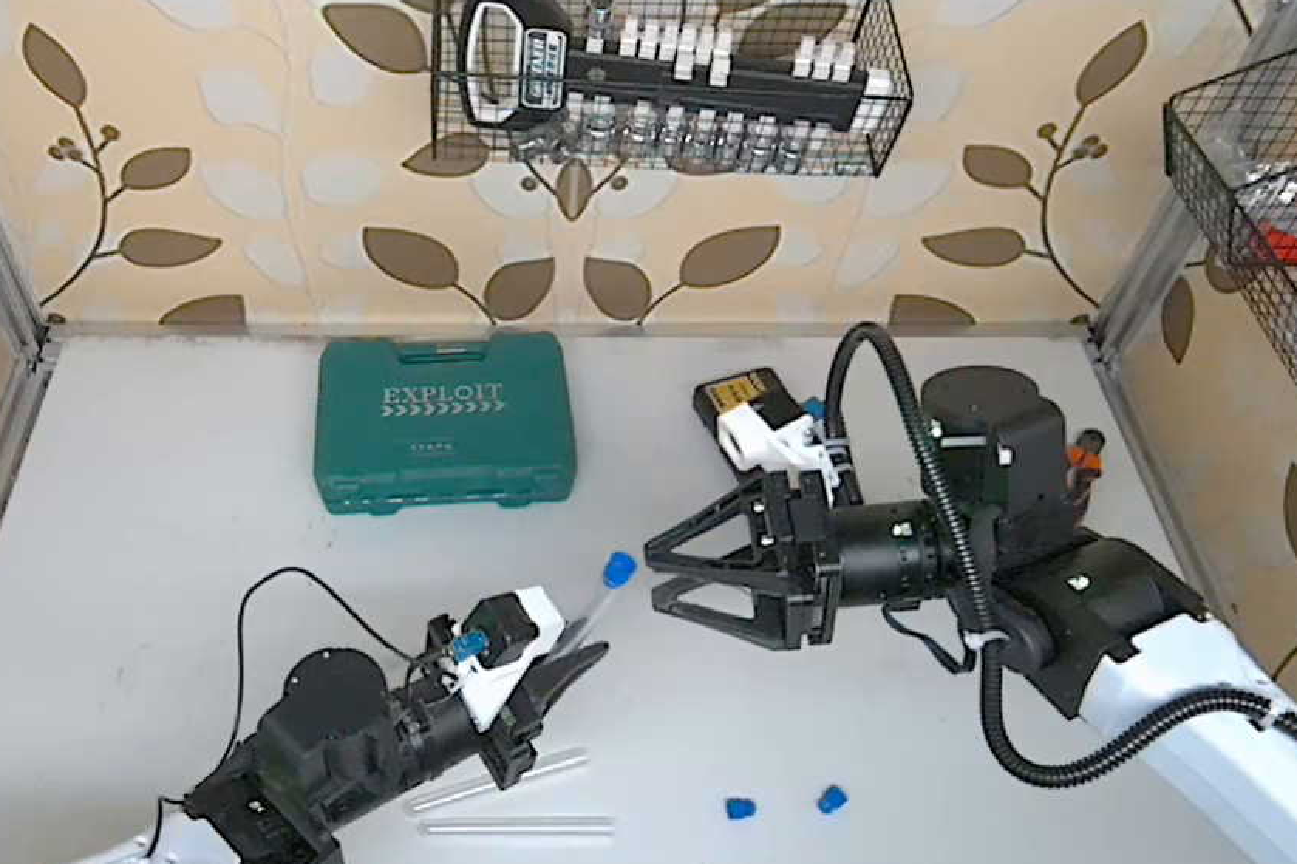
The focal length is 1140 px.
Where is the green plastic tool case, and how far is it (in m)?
(407, 419), 1.089 m
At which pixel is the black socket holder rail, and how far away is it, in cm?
(518, 65), 86.4 cm
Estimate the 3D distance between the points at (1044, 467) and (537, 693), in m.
0.308
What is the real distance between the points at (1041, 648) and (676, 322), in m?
0.750
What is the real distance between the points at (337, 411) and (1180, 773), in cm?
77.9
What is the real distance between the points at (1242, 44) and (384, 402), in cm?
83.4
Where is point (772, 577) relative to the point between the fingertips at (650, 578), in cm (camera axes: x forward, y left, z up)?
-6.6, -5.5, 0.9
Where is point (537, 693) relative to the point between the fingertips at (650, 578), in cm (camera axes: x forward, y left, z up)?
2.2, 6.5, -7.1
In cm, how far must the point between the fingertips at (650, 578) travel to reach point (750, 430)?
11.0
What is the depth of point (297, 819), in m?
0.661
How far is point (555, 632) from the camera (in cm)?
64.0
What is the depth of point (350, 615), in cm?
64.2
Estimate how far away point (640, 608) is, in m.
0.689
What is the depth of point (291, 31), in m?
0.994
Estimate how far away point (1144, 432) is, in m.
1.200
